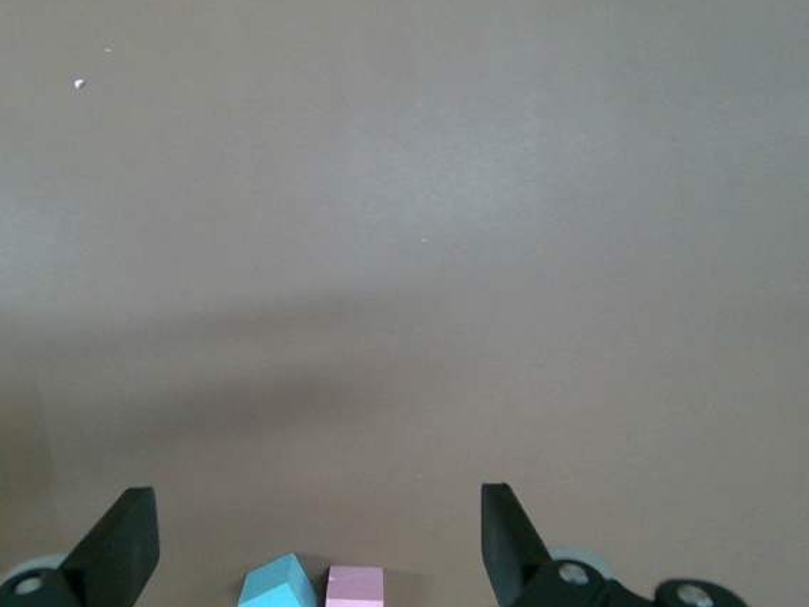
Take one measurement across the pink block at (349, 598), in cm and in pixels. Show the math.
Actual size: about 5.8 cm
Endpoints: (327, 598), (383, 600)
Size in pixels = sqrt((383 - 327)^2 + (600 - 598)^2) = 56 px
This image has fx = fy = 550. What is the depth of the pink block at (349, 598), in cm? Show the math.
Depth = focal length * actual size / size in pixels = 550 * 5.8 / 56 = 57.0 cm
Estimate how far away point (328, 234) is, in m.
0.578
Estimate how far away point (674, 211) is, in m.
0.564
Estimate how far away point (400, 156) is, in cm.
56.7
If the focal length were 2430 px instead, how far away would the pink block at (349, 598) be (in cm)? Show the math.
Depth = focal length * actual size / size in pixels = 2430 * 5.8 / 56 = 251.7 cm
